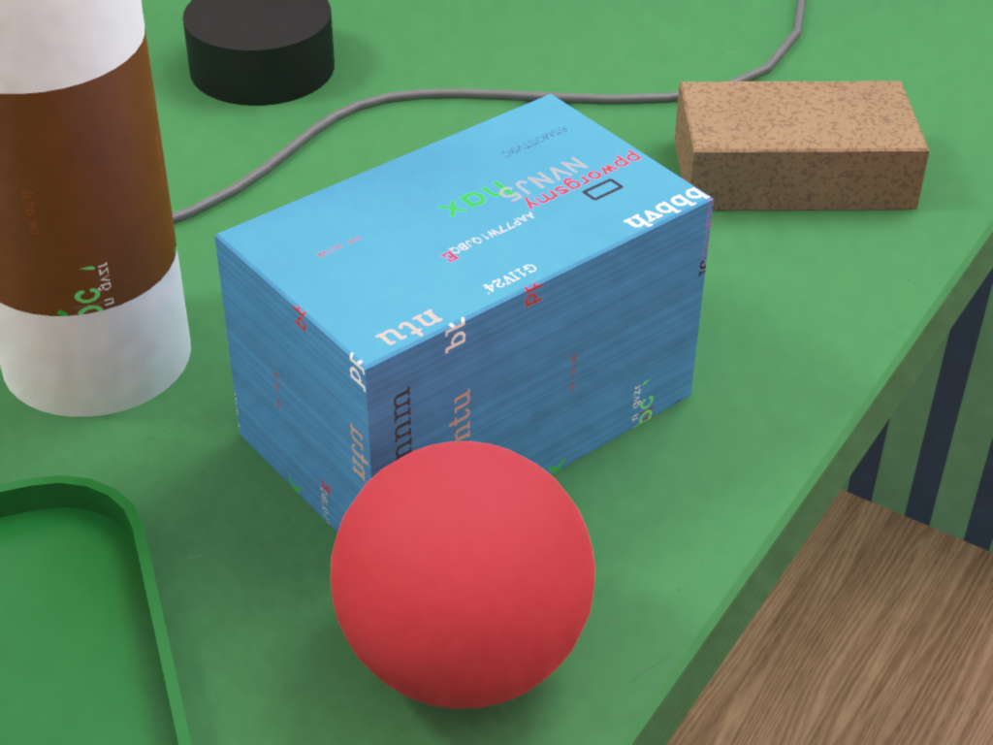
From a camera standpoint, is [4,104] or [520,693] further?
[4,104]

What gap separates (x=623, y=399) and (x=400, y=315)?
0.095 m

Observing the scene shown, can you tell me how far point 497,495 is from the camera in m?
0.390

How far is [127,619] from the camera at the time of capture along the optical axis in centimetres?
44.2

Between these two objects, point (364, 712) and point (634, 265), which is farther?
point (634, 265)

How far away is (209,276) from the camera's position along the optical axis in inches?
22.09

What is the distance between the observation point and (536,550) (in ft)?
1.271

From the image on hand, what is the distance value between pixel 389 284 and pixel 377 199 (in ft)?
0.130

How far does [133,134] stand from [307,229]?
57 mm

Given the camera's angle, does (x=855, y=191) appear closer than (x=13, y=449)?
No

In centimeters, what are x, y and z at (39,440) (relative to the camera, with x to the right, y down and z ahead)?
(-13.9, 2.1, 49.9)

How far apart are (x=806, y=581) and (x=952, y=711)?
15.9 cm

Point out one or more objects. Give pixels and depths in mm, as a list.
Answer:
- ball [463,575]: 381 mm

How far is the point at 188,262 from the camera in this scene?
56.7 cm

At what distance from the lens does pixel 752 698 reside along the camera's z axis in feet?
4.069

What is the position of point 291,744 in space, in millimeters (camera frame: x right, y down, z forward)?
(-52, 94, 415)

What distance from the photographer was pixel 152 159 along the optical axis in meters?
0.472

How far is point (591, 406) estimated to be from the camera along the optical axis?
48.3 cm
